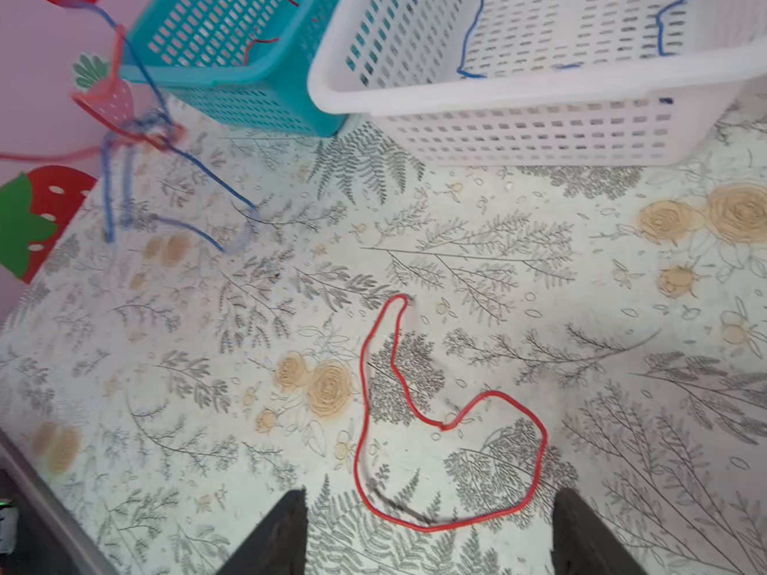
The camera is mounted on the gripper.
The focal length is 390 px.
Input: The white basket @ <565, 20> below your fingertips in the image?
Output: no
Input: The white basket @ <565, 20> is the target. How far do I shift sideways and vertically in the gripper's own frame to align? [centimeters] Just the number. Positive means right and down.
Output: [11.8, -13.1]
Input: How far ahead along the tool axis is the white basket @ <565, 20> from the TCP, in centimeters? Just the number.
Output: 32.3
